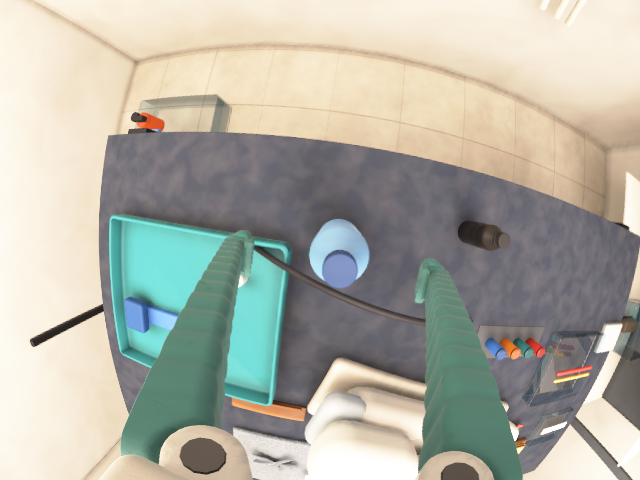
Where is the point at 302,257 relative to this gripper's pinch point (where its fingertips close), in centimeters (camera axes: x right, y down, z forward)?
(-5.0, 0.4, 17.9)

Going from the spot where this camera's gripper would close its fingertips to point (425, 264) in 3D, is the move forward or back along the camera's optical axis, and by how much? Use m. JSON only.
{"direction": "back", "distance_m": 0.031}

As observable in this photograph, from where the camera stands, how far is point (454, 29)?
0.713 metres

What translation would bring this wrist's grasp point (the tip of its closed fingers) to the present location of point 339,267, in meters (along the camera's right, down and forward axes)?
(0.000, -0.003, -0.057)

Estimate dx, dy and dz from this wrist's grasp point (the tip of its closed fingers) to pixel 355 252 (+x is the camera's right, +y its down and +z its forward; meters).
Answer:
(0.020, -0.015, -0.018)

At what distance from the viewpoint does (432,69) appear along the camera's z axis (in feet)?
3.449

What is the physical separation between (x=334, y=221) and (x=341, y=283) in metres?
0.170

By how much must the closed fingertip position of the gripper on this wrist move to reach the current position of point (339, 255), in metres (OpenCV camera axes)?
(0.000, -0.014, -0.059)

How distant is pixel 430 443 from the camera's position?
0.063 metres

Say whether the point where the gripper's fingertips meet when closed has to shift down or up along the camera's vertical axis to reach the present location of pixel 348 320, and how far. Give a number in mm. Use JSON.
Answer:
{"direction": "down", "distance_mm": 127}

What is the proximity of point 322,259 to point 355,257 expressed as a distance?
0.117 feet

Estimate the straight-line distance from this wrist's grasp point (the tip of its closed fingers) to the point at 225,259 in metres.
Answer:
0.142

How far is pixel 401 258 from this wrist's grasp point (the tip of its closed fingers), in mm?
213

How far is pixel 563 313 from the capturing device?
0.459 m

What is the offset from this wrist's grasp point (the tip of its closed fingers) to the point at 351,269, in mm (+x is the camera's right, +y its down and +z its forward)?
(11, -1, -58)

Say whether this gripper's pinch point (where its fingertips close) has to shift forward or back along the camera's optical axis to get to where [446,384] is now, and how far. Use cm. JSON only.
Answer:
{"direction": "back", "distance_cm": 22.3}

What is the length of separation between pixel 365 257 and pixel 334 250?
4.9 cm

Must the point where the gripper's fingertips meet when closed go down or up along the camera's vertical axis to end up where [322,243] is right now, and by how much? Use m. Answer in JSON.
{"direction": "up", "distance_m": 0.024}

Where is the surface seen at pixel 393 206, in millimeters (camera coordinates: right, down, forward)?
(131, -60, 458)

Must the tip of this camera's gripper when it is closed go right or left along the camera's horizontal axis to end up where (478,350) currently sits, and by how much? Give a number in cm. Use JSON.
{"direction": "right", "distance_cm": 5.4}
